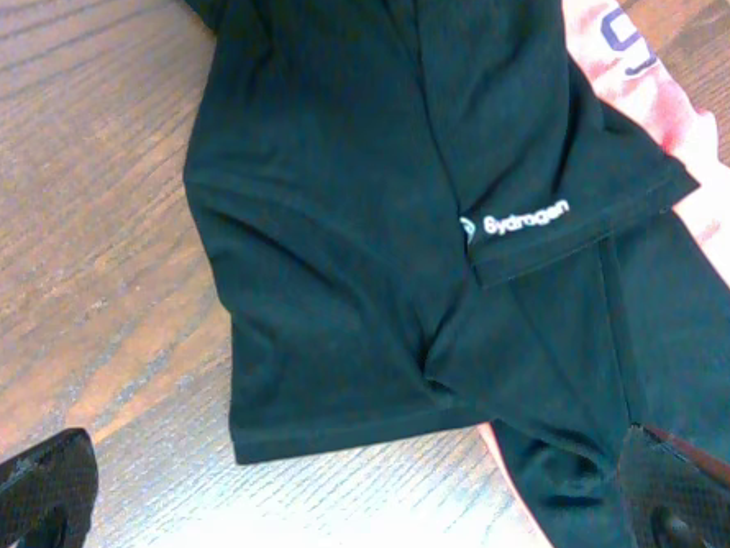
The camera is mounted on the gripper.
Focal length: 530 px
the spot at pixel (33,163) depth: 0.30 m.
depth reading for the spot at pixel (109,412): 0.29 m.
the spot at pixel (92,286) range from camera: 0.30 m.
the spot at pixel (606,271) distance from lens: 0.32 m.
